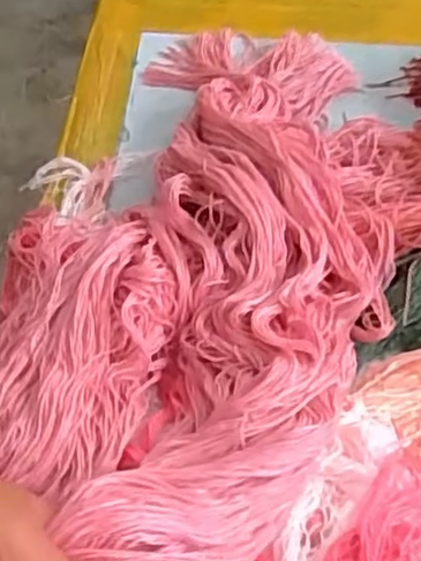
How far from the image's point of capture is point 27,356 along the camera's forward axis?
452 mm

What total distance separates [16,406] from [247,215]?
0.189 m

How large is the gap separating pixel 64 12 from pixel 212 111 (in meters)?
1.248

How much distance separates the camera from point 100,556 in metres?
0.331

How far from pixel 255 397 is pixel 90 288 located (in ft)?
0.409

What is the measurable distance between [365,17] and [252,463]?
478mm

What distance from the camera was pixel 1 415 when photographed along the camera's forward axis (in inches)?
17.24

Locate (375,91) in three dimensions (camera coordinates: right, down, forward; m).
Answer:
(0.141, -0.163, 0.647)

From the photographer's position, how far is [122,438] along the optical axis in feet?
1.405

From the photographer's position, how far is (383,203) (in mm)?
555

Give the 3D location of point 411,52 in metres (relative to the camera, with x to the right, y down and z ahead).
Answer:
(0.179, -0.205, 0.673)

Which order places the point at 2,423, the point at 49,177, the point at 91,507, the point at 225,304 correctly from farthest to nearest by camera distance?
1. the point at 49,177
2. the point at 225,304
3. the point at 2,423
4. the point at 91,507

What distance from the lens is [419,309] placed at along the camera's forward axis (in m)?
0.519

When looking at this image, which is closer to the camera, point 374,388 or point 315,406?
point 315,406

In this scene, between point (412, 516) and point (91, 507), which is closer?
point (91, 507)

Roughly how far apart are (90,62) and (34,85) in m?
1.016

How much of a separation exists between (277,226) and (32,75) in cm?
126.4

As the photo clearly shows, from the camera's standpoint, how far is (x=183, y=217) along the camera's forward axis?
0.501m

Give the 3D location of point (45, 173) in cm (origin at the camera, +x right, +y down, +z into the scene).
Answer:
(-13.0, -8.5, 57.9)

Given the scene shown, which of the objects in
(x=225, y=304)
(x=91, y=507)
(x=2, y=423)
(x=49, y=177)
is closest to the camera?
(x=91, y=507)

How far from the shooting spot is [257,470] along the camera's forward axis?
1.284 ft

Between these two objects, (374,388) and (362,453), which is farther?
(374,388)

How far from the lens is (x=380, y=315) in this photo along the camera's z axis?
508 millimetres
